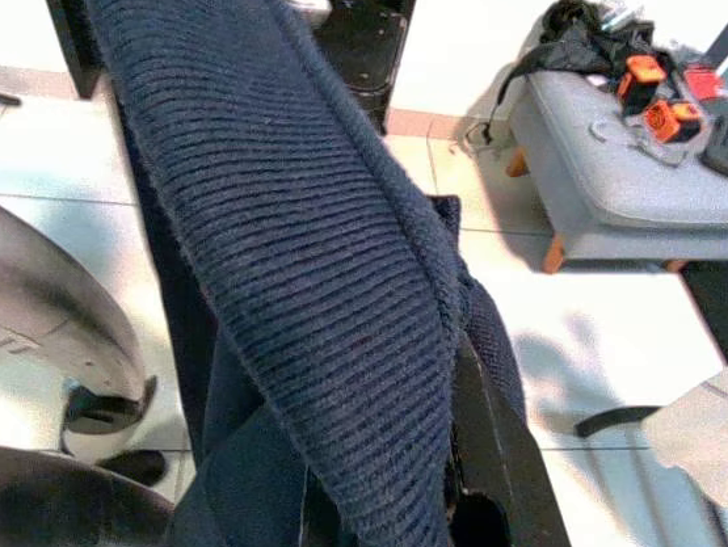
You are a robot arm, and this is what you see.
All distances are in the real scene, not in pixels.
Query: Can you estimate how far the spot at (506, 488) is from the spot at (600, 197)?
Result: roughly 1.027 m
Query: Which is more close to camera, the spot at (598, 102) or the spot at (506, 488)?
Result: the spot at (506, 488)
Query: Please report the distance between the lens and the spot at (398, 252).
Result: roughly 0.072 m
